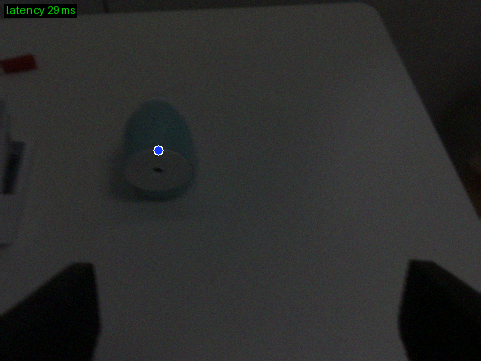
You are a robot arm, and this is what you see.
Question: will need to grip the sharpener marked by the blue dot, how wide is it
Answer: Close to 7.5 centimetres.

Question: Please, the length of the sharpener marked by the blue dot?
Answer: close to 12.2 centimetres

